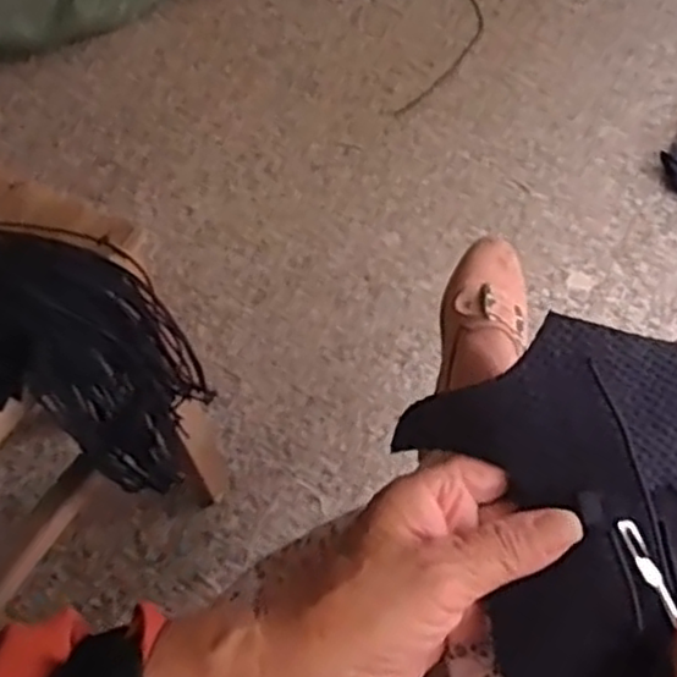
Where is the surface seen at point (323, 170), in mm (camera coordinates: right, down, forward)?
(-21, -237, 1185)

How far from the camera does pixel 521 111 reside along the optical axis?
1.227 meters

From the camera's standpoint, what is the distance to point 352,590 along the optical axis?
30.2 centimetres

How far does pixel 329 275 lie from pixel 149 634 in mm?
796

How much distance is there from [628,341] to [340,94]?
3.244 feet

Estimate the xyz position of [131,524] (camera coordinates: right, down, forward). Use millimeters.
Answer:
(-220, 197, 916)

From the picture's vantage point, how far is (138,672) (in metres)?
0.309

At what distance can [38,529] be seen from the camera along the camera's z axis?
666 mm

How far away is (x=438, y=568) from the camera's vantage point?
0.303 m

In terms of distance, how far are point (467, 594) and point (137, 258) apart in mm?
395

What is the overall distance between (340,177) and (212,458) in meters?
0.462

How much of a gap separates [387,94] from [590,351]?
0.986 metres

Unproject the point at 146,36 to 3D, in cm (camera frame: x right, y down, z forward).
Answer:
(-30.1, -47.6, 132.5)

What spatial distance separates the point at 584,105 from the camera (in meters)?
1.227

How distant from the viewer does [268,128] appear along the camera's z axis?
122.8cm

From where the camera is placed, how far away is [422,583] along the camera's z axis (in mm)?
300

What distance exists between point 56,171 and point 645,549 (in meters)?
1.029

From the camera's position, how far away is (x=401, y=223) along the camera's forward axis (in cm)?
112.9
